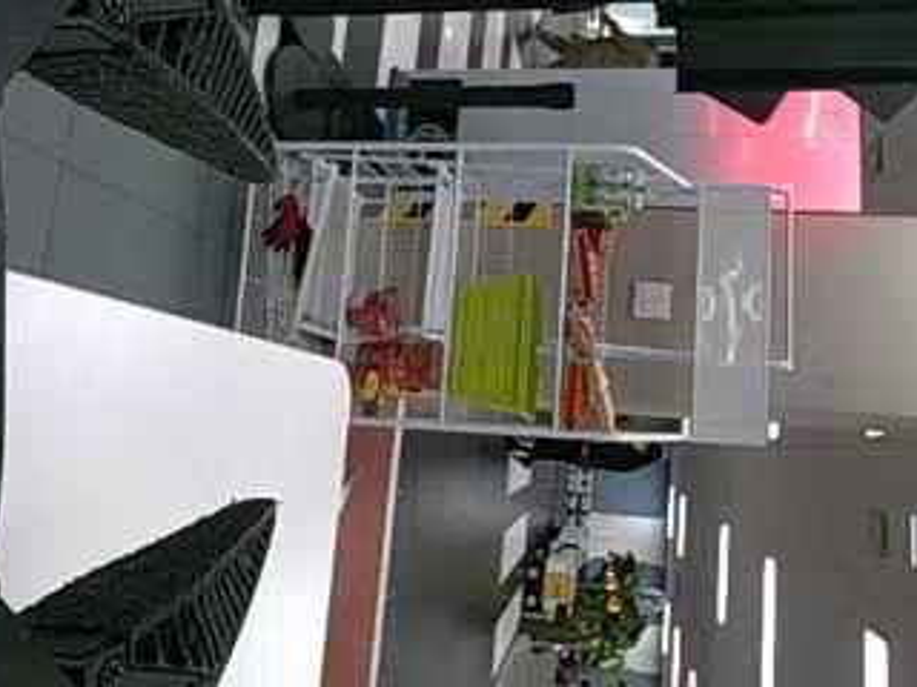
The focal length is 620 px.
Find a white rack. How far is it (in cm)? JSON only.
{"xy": [732, 387], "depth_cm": 164.4}
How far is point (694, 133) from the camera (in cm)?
227.0
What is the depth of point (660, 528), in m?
10.475
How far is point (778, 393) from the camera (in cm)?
204.5
